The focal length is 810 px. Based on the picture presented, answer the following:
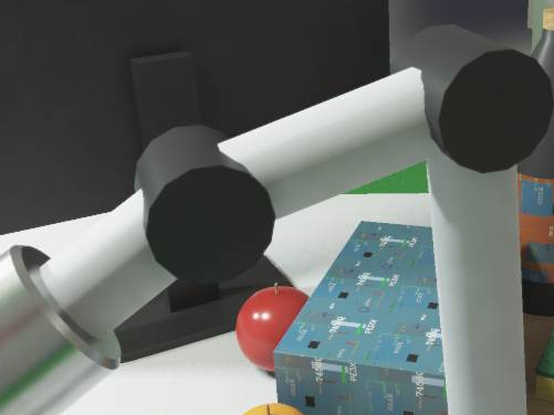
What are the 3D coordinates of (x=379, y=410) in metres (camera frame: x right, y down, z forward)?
(0.080, 0.158, 0.633)

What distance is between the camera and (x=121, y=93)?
0.807 metres

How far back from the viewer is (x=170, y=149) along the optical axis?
0.357 m

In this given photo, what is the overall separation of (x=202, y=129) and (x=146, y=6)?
450 mm

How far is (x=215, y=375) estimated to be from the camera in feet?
2.583

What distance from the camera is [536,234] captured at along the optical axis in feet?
2.615

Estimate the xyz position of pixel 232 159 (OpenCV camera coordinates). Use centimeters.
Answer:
(-1.8, -2.0, 34.5)

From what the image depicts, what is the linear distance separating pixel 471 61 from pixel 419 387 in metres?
0.356

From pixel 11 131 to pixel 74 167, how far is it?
67mm

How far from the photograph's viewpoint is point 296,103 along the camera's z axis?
34.75 inches

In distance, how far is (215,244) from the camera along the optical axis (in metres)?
0.342

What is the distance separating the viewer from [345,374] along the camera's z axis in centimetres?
63.1

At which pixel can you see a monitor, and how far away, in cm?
(102, 62), 78.9 cm

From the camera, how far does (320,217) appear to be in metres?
1.102
